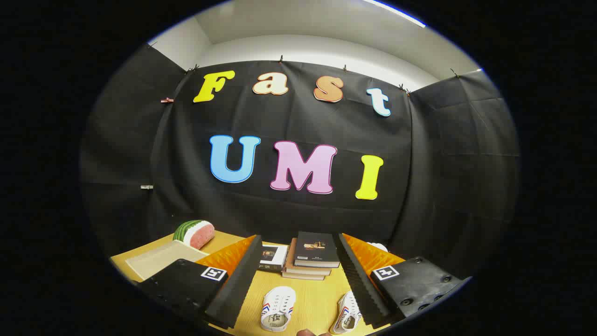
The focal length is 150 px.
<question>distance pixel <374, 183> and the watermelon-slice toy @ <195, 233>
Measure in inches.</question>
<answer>Roughly 41.5 inches.</answer>
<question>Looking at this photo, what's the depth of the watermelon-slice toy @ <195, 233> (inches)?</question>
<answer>Roughly 20.0 inches.</answer>
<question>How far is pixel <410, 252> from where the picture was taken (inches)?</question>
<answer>Roughly 30.0 inches.</answer>
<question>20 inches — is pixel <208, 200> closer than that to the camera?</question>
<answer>Nope.</answer>
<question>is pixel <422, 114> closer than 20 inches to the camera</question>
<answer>Nope.</answer>
